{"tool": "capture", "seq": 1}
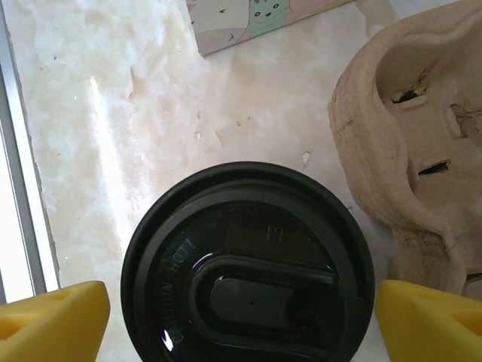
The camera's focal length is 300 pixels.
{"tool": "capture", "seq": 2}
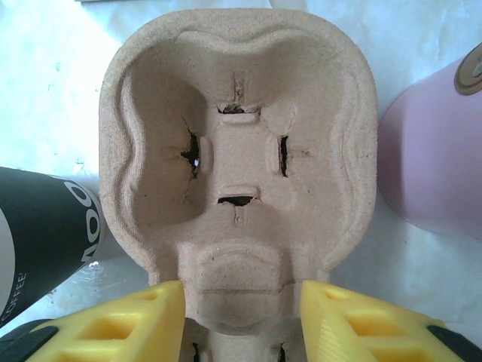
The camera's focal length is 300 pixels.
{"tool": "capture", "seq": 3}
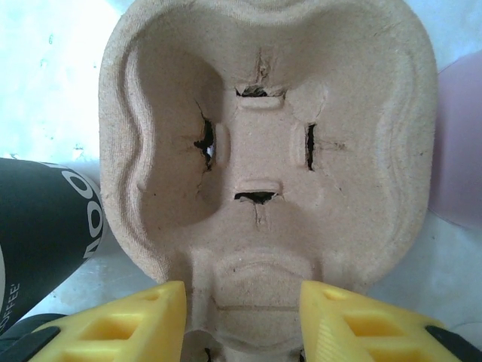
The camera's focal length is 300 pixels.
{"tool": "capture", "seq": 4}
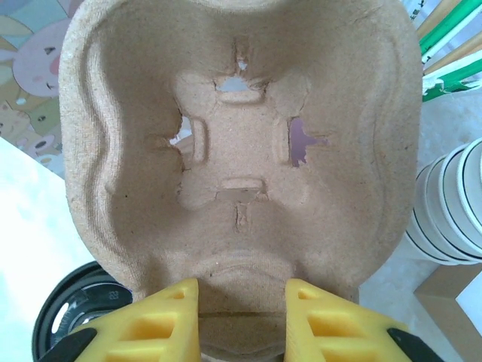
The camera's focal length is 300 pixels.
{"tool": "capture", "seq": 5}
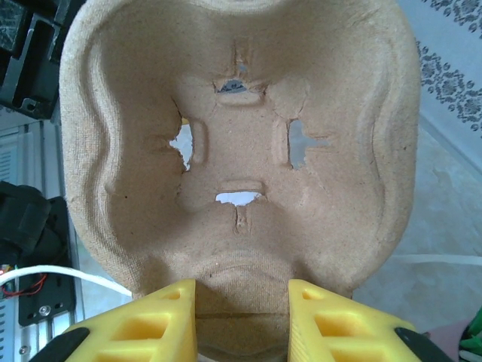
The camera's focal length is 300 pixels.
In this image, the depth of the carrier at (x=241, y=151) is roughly 4.5 inches.
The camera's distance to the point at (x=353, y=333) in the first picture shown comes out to 3.6 inches.
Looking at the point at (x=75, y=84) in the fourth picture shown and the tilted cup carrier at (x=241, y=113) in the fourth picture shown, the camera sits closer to the point at (x=75, y=84) in the fourth picture shown.
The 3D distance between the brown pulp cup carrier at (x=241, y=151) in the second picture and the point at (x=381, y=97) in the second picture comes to 4.4 inches.
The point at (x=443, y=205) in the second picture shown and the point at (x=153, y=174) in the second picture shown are 5.2 inches apart.
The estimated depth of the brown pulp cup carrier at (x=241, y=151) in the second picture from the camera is 5.9 inches.
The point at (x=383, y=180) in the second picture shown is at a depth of 7.1 inches.
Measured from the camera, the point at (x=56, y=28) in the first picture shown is 8.6 inches away.
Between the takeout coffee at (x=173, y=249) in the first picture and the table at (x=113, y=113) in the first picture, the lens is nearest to the takeout coffee.
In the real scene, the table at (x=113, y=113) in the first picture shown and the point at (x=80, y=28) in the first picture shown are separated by 2.8 inches, point to point.
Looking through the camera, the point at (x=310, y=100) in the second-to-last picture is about 4.0 inches away.
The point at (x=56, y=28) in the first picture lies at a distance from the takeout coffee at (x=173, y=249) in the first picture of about 8.5 inches.
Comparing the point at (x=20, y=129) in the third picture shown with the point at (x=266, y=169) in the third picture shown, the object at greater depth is the point at (x=20, y=129) in the third picture shown.
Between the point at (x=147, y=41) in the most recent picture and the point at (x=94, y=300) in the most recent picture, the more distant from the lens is the point at (x=94, y=300) in the most recent picture.
